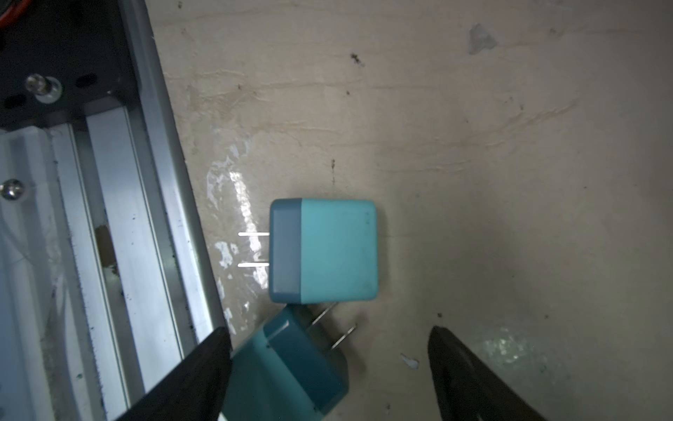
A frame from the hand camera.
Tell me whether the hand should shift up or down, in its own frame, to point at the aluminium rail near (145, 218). up
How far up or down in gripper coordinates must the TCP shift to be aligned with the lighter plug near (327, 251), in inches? up 1.2
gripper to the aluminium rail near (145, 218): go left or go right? left
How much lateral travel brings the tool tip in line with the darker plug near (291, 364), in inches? left 0.7
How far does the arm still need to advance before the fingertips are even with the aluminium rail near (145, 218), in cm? 4.5
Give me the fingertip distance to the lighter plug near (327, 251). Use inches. 1.3
